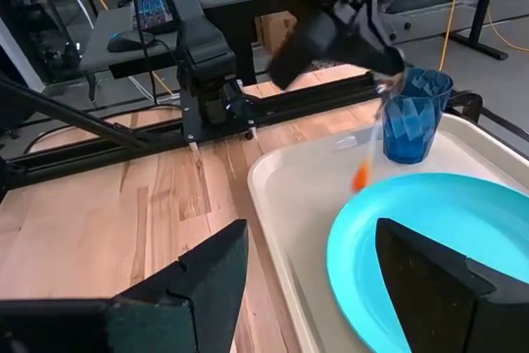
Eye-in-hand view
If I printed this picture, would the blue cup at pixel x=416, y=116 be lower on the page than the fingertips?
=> no
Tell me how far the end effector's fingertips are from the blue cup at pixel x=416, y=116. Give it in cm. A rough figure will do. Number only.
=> 33
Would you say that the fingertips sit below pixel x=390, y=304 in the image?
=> no
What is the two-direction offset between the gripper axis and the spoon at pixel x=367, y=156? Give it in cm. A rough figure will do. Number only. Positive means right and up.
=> (11, -9)
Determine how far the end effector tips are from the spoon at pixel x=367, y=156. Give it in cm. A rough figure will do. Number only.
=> 39
